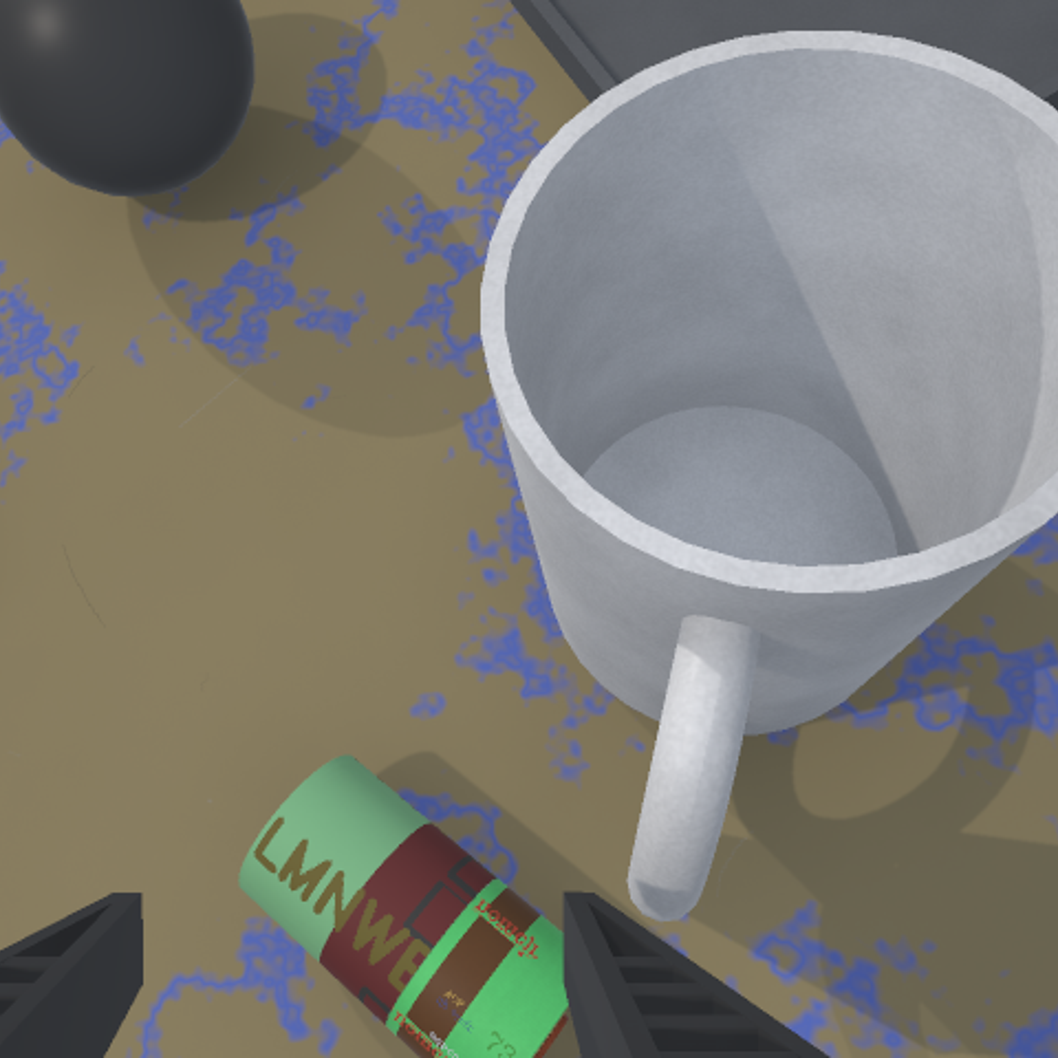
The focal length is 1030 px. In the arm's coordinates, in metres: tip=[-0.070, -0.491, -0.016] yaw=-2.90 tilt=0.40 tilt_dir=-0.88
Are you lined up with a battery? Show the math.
Battery: pixel (408, 920)
Going straight down, the gripper lands at: (436, 923)
Error right in the image ≈ -0.004 m
Error up in the image ≈ 0.000 m
Image right, in the arm's axes = (cos(yaw), sin(yaw)) = (cos(-2.90), sin(-2.90)) = (-0.971, -0.239)
Image up, in the arm's axes = (-sin(yaw), cos(yaw)) = (0.239, -0.971)
Move = error right × image right + error up × image up = -0.004 × (-0.971, -0.239) + 0.000 × (0.239, -0.971) = (0.004, 0.001) m
Goal = tip + move = (-0.070, -0.491) + (0.004, 0.001) = (-0.066, -0.490) m
Distance to move = √(0.004² + 0.001²) = 0.004 m
Lined up (within 0.02 m)? 0.004 < 0.02, so yes
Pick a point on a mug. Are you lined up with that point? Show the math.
Mug: pixel (794, 380)
Going straight down, the gripper lands at: (436, 923)
Error right in the image ≈ 0.073 m
Error up in the image ≈ 0.105 m
Image right, in the arm's axes = (cos(yaw), sin(yaw)) = (cos(-2.90), sin(-2.90)) = (-0.971, -0.239)
Image up, in the arm's axes = (-sin(yaw), cos(yaw)) = (0.239, -0.971)
Move = error right × image right + error up × image up = 0.073 × (-0.971, -0.239) + 0.105 × (0.239, -0.971) = (-0.046, -0.119) m
Goal = tip + move = (-0.070, -0.491) + (-0.046, -0.119) = (-0.116, -0.610) m
Distance to move = √((-0.046)² + (-0.119)²) = 0.128 m
Lined up (within 0.02 m)? 0.128 ≥ 0.02, so no
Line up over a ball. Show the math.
Ball: pixel (120, 87)
Going straight down, the gripper lands at: (436, 923)
Error right in the image ≈ -0.069 m
Error up in the image ≈ 0.177 m
Image right, in the arm's axes = (cos(yaw), sin(yaw)) = (cos(-2.90), sin(-2.90)) = (-0.971, -0.239)
Image up, in the arm's axes = (-sin(yaw), cos(yaw)) = (0.239, -0.971)
Move = error right × image right + error up × image up = -0.069 × (-0.971, -0.239) + 0.177 × (0.239, -0.971) = (0.109, -0.155) m
Goal = tip + move = (-0.070, -0.491) + (0.109, -0.155) = (0.039, -0.646) m
Distance to move = √(0.109² + (-0.155)²) = 0.189 m
Lined up before moving (within 0.02 m)? 0.189 ≥ 0.02, so no
